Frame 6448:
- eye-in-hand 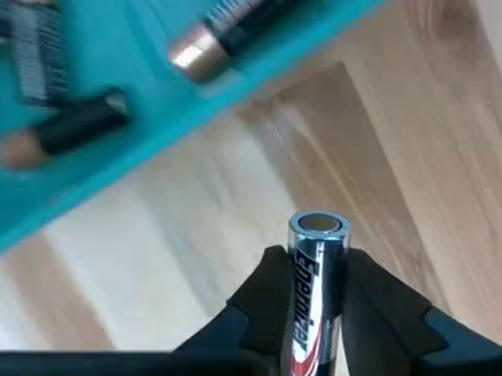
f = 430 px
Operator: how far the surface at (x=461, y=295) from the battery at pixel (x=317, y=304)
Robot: Around 8.3 centimeters.
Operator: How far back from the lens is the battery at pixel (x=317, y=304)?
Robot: 9.4 centimeters.
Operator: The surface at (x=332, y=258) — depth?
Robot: It's 9.2 centimeters away.
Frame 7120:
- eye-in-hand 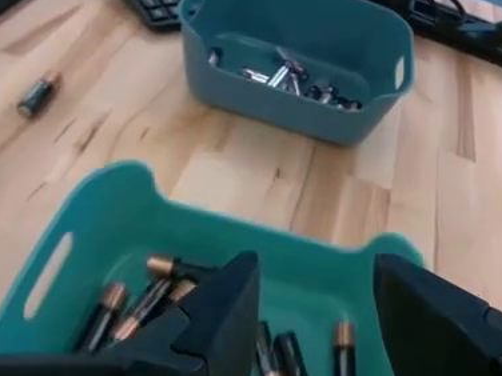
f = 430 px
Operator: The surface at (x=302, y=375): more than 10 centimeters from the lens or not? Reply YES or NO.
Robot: YES.
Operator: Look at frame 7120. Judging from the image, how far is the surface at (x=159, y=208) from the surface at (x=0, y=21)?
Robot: Around 28.6 centimeters.
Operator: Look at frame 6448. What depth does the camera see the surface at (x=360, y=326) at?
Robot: It's roughly 8.1 centimeters from the lens.
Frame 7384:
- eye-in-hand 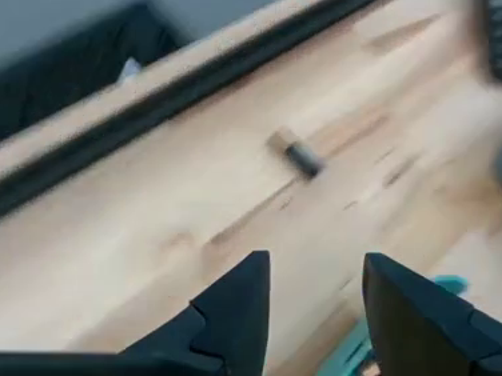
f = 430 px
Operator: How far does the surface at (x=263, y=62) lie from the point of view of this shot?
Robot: Maybe 37.7 centimeters.
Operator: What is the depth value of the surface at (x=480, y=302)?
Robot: I'd estimate 36.1 centimeters.
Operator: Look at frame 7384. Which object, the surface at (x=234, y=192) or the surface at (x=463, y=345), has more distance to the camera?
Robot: The surface at (x=234, y=192) is further away.
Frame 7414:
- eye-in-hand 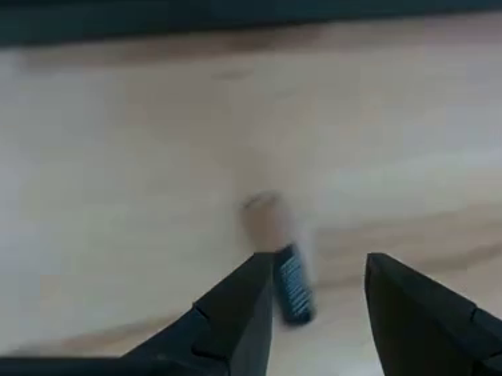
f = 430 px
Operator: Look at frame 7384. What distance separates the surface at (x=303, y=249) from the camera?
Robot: It's about 34.0 centimeters away.
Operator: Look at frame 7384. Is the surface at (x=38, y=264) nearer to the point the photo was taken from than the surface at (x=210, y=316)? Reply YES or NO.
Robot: NO.
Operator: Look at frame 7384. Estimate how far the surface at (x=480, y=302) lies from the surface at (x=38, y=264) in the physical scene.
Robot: Approximately 35.3 centimeters.
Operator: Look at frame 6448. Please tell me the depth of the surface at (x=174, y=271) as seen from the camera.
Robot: I'd say 16.7 centimeters.
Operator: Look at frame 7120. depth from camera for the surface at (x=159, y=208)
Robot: Somewhere near 27.4 centimeters.
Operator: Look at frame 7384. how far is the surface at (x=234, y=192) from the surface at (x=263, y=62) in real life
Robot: Approximately 12.1 centimeters.
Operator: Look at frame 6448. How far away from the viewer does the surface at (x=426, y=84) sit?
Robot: Around 13.9 centimeters.
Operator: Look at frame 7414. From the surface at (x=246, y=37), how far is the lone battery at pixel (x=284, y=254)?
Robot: Close to 7.4 centimeters.
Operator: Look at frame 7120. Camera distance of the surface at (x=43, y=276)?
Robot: 22.3 centimeters, roughly.
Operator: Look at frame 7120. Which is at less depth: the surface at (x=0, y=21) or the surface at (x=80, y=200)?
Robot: Closer: the surface at (x=80, y=200)
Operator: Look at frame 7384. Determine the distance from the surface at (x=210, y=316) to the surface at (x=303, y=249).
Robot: Looks like 27.6 centimeters.
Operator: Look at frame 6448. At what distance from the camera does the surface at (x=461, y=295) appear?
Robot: Maybe 14.9 centimeters.
